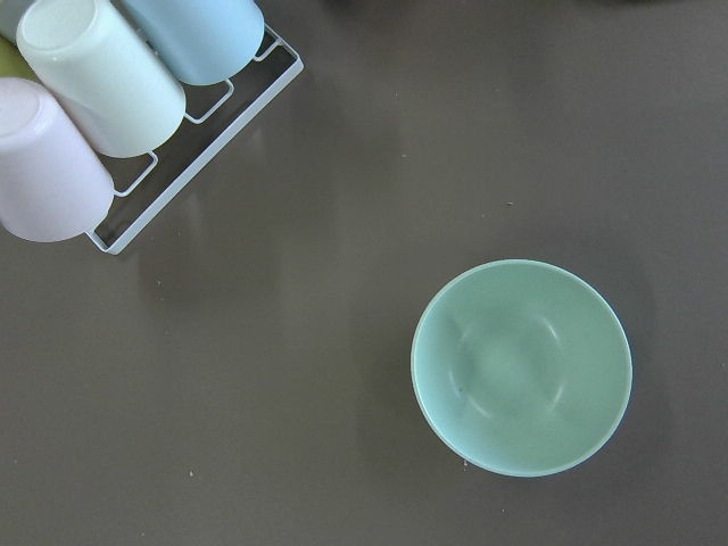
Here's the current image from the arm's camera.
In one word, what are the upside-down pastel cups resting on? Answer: Rack
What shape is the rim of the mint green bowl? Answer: The rim of the bowl is round.
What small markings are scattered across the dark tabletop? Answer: Tiny pale specks
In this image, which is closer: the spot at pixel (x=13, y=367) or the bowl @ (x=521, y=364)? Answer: bowl @ (x=521, y=364)
